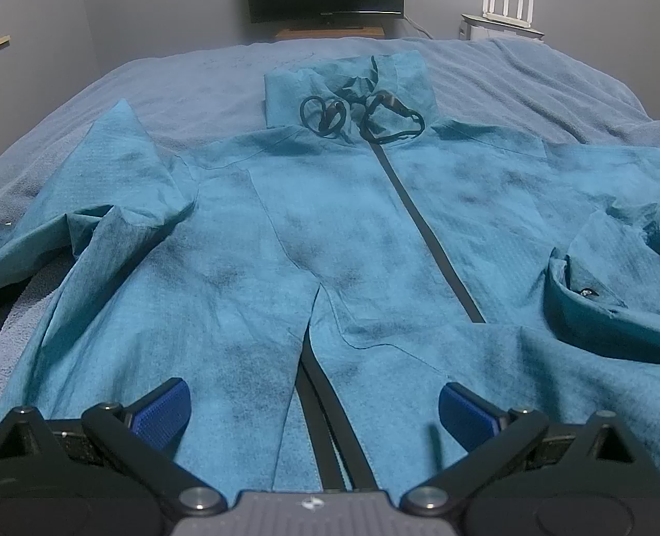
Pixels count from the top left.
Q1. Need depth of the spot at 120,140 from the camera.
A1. 35.8 centimeters

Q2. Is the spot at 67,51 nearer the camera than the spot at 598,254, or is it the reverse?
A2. The spot at 598,254

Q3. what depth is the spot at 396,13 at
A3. 162.5 centimeters

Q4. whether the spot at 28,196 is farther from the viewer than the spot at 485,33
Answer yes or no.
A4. No

